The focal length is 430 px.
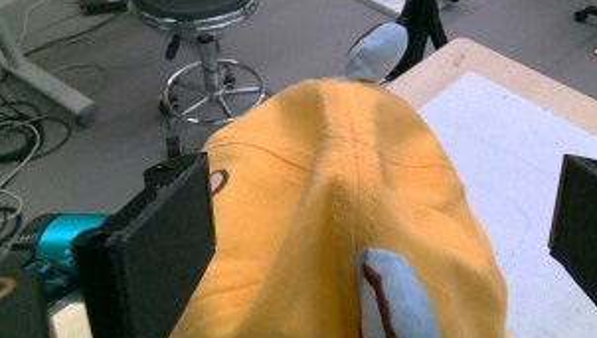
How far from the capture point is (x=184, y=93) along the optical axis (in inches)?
59.22

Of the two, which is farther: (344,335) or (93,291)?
(344,335)

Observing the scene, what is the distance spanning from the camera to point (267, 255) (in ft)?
0.46

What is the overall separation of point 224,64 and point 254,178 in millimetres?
1377

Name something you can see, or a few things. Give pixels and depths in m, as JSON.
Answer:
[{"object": "hat", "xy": [337, 238], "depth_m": 0.122}]

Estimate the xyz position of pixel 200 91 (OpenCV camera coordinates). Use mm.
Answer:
(-332, -266, 1507)

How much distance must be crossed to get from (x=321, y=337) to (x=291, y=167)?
0.213 feet

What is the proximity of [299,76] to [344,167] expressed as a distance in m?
1.56

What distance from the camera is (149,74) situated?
1633 millimetres

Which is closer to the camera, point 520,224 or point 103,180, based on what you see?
point 520,224

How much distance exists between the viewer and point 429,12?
136.6cm

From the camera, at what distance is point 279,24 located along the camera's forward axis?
6.163 feet

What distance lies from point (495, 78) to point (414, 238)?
626 mm

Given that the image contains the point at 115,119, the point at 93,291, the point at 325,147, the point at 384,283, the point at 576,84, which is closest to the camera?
the point at 93,291

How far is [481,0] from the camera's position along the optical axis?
211.8cm

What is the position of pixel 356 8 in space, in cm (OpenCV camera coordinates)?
(27.9, -76.0, 199.4)

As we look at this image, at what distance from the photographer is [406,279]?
4.30 inches

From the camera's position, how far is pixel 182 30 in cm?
104.3
